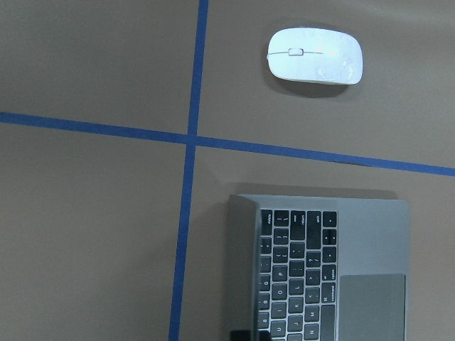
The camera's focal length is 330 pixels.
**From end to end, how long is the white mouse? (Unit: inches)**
Roughly 4.2 inches.

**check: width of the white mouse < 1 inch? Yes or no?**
No.

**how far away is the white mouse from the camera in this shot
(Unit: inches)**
Roughly 13.8 inches.

